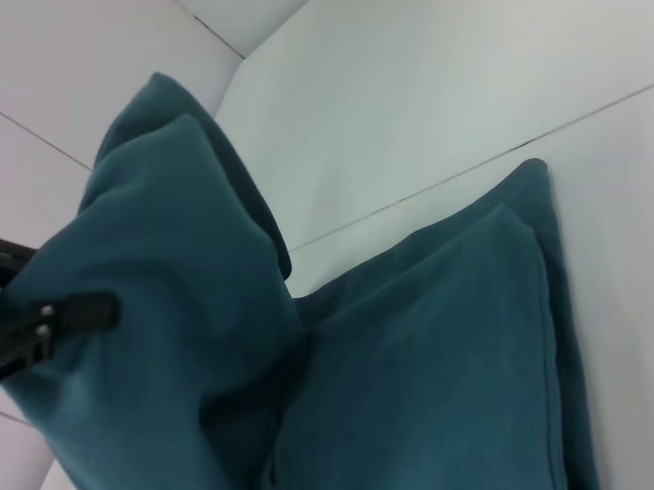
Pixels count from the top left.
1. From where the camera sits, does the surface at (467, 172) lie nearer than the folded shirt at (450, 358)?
no
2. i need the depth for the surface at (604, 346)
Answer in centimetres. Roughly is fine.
The camera is 30 cm from the surface at (604, 346).
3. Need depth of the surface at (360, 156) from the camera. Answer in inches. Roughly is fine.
Approximately 24 in.
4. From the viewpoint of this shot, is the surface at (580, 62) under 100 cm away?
yes
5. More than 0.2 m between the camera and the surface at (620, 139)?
yes
